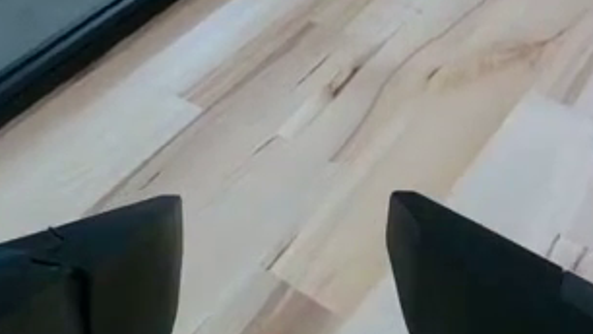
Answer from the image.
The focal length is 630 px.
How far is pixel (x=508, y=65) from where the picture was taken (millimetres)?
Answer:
335 mm
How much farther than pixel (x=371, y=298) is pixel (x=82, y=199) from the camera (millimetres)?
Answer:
52 mm
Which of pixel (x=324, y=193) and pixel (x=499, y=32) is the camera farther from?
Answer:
Pixel (x=499, y=32)
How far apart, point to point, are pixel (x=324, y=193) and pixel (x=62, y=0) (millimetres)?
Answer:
2145 mm
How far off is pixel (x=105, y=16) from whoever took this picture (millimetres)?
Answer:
386 mm
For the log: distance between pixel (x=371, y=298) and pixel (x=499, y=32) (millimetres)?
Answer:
182 mm
